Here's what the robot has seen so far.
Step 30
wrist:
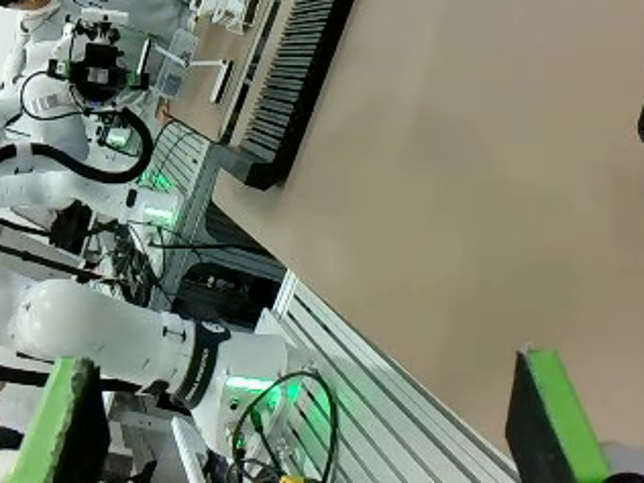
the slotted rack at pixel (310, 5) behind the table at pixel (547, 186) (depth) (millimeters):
490
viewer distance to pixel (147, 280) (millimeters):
2166
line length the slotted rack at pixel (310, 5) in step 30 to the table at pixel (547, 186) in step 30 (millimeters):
587
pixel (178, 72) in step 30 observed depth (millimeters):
2886
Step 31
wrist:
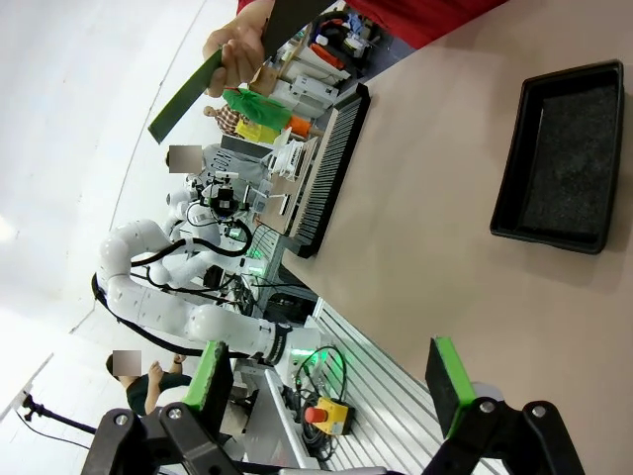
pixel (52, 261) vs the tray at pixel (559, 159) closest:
tray at pixel (559, 159)
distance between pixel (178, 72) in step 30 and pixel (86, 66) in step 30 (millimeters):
1892
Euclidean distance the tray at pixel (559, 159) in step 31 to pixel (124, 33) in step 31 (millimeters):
6050
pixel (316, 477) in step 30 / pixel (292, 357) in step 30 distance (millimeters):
210
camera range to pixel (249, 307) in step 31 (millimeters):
2191
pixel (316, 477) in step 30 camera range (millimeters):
910
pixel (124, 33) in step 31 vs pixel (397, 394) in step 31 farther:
pixel (124, 33) in step 31
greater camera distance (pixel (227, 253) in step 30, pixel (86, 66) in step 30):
pixel (227, 253) in step 30
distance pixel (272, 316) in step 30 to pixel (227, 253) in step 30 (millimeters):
985
